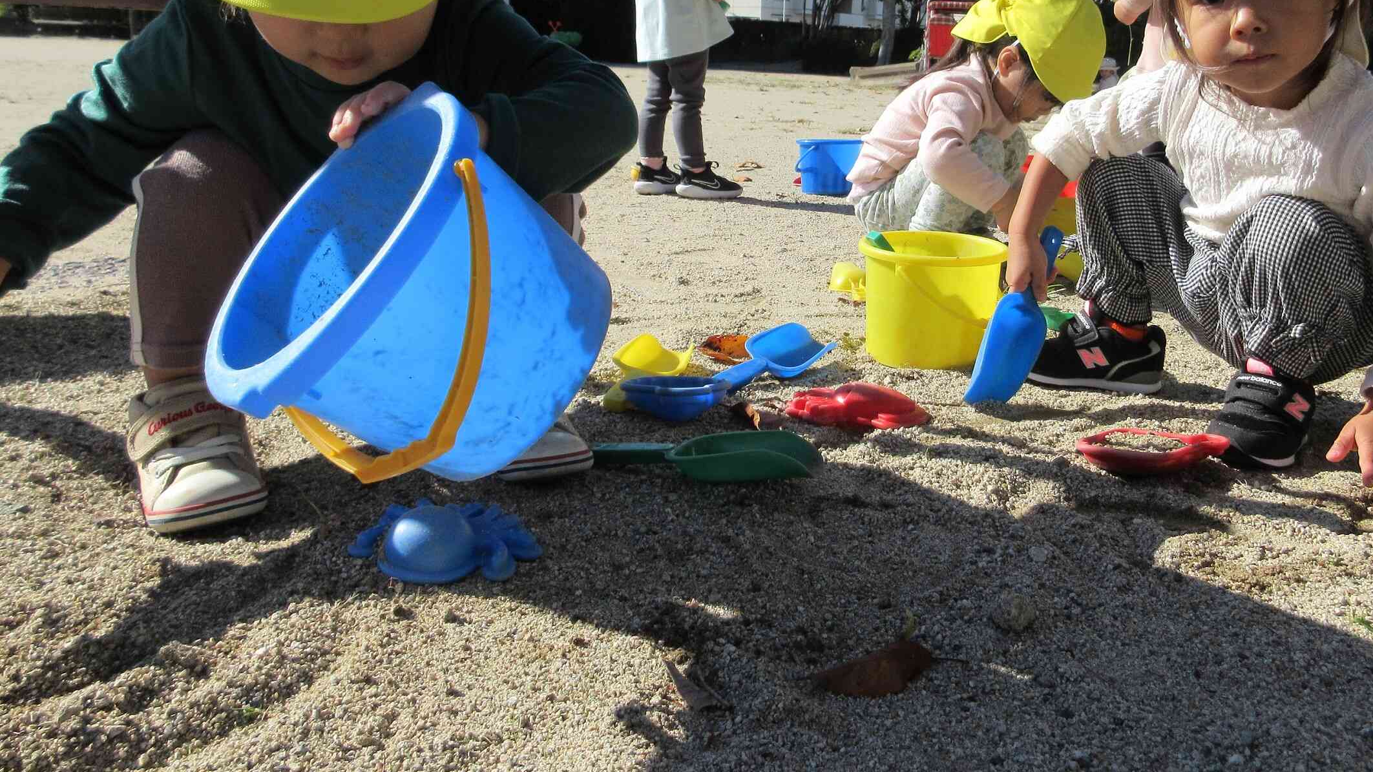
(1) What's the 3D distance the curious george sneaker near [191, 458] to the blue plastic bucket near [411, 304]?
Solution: 35.1 centimeters
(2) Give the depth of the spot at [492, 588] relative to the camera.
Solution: 87.4 centimeters
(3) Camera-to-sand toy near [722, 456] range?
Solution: 99.3 centimeters
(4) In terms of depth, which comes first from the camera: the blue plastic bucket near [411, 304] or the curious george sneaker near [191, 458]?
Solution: The blue plastic bucket
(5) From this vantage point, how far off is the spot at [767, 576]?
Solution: 89.0 centimeters
